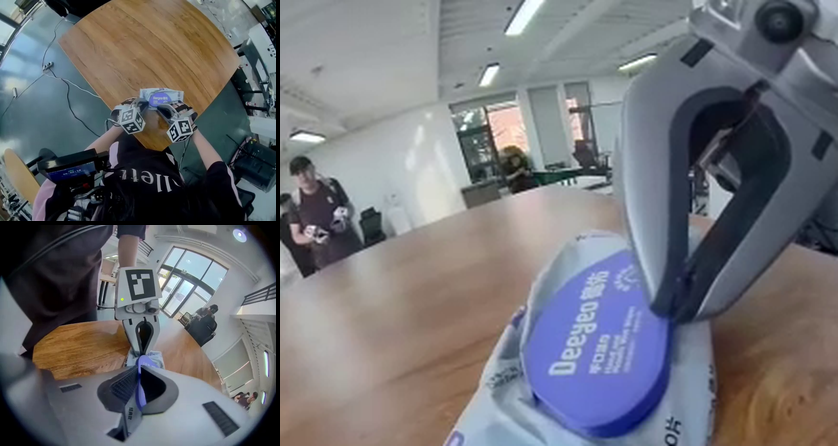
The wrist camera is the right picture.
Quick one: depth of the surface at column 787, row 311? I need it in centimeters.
about 14.7cm
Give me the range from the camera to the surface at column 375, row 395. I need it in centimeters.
about 16.7cm
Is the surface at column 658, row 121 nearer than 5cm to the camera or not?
no
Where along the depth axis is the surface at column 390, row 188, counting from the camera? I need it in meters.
about 5.584m
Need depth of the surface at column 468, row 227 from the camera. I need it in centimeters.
about 64.3cm
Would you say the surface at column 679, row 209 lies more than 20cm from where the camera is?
no
